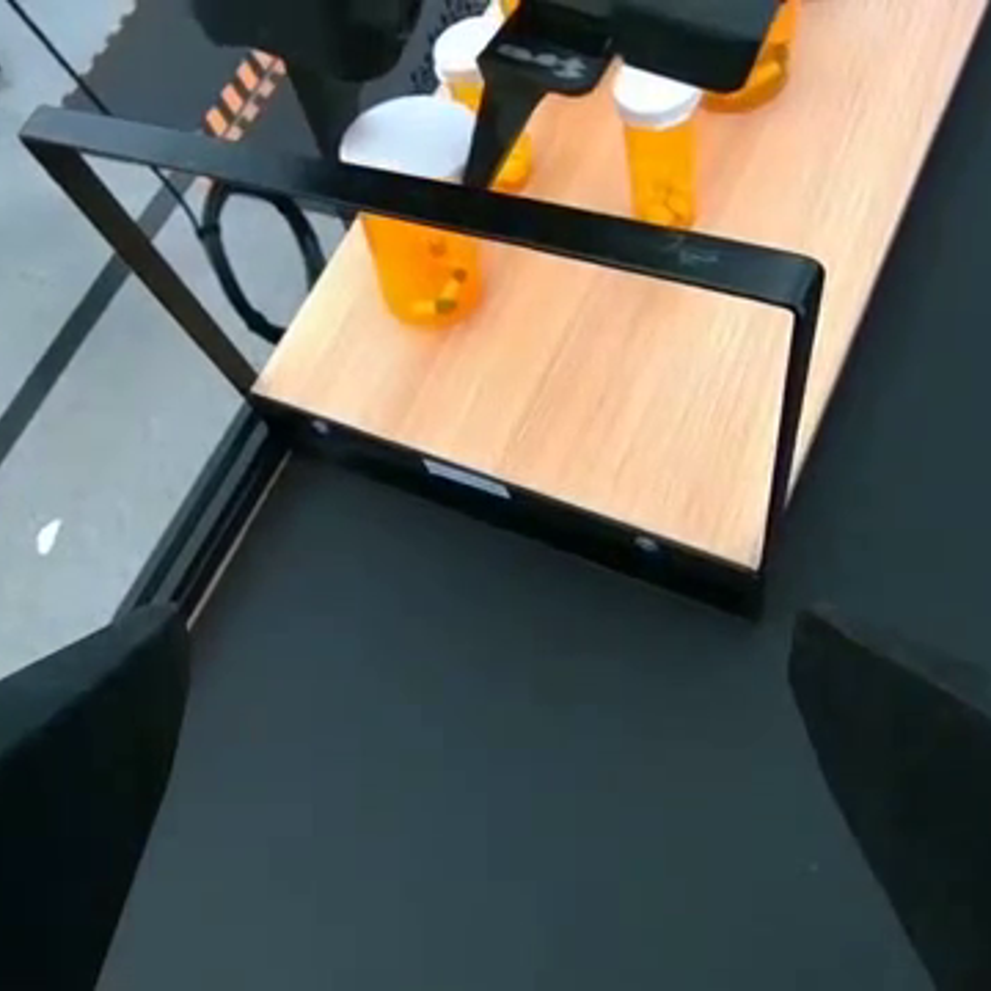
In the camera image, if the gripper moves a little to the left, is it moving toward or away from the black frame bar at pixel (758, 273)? Away from
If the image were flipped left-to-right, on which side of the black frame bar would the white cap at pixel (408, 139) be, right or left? Right
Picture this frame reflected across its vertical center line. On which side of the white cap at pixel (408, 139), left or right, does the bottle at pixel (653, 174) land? Left
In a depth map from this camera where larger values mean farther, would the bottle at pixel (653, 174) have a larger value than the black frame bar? Yes
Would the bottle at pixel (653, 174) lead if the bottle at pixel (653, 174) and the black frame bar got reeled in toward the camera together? No
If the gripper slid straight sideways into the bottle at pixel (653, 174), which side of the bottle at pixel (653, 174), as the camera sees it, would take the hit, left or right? Left
